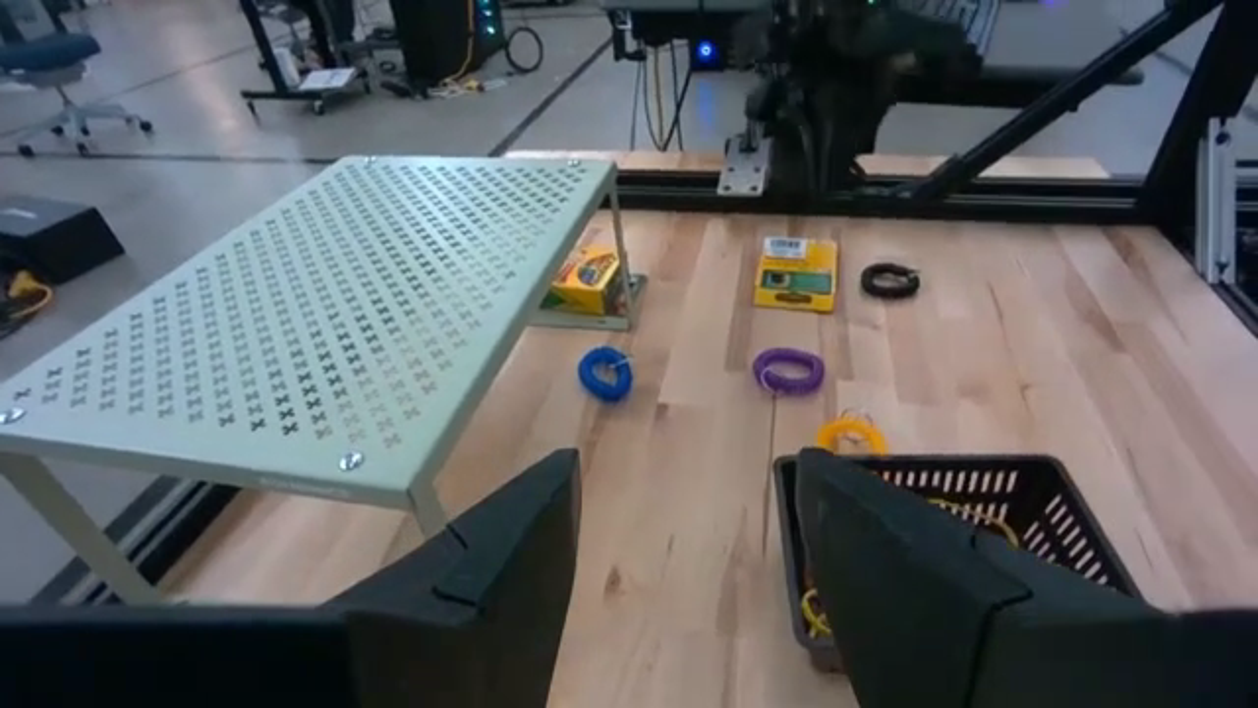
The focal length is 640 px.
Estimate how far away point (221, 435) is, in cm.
26.2
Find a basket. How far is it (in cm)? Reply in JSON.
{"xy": [1015, 488], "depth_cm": 35.6}
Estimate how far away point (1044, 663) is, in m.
0.053
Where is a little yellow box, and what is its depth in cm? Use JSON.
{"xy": [797, 274], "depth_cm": 60.5}
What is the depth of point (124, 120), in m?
4.119
